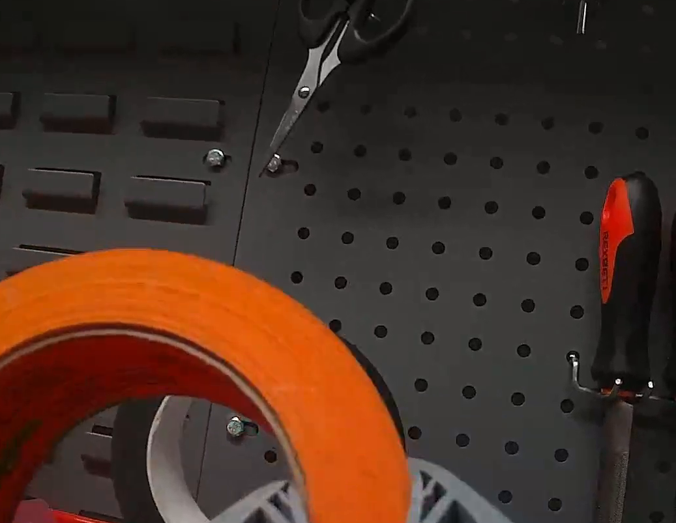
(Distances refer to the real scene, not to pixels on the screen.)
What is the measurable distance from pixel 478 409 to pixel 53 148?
305 mm

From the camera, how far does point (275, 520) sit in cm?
9.6

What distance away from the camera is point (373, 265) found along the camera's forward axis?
0.349 metres

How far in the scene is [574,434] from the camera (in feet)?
1.025

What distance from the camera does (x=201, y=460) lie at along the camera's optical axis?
346mm

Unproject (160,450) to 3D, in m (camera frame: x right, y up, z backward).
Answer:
(-0.069, -0.072, -0.240)

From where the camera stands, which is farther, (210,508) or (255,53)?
(255,53)

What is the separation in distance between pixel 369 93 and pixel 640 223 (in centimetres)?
16.6

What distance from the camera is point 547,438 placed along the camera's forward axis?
12.38 inches

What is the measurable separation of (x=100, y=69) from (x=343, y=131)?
167 millimetres

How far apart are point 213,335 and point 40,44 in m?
0.383

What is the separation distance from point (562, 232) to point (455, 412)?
111 millimetres

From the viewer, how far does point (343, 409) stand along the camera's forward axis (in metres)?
0.109

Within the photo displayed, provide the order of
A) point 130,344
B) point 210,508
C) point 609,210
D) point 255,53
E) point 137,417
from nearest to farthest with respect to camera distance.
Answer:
point 130,344, point 137,417, point 609,210, point 210,508, point 255,53

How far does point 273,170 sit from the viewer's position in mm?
367

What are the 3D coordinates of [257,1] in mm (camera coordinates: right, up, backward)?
(-50, 161, -392)

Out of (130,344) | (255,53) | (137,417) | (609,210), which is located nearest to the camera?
(130,344)

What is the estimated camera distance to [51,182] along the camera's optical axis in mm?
392

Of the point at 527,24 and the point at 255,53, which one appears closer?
the point at 527,24

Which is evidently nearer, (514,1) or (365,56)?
(365,56)

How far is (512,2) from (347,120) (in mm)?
118

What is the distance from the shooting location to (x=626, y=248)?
295mm

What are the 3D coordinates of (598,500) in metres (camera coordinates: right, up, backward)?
(0.125, -0.114, -0.288)
